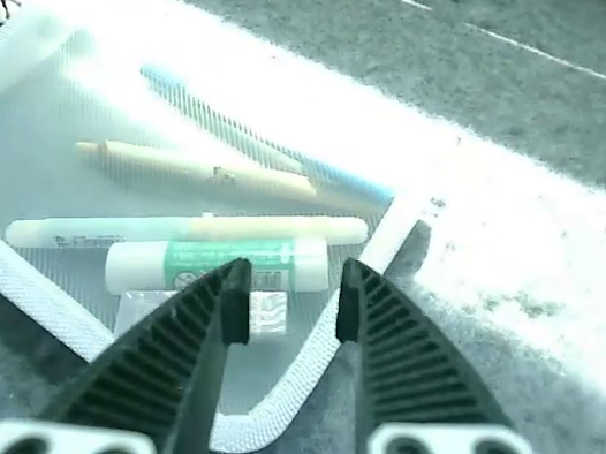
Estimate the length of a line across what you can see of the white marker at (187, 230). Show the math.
Physical size: about 14.9 cm
Opposite edges: (6, 234), (367, 228)
Apparent size = sqrt((367 - 6)^2 + (234 - 228)^2) = 361 px
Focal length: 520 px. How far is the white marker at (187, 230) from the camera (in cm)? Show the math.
Depth = focal length * physical size / apparent size = 520 * 14.9 / 361 = 21.5 cm
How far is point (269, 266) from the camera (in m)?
0.195
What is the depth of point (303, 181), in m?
0.229
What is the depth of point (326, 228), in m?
0.208
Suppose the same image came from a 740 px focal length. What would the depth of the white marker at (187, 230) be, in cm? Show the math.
Depth = focal length * physical size / apparent size = 740 * 14.9 / 361 = 30.5 cm
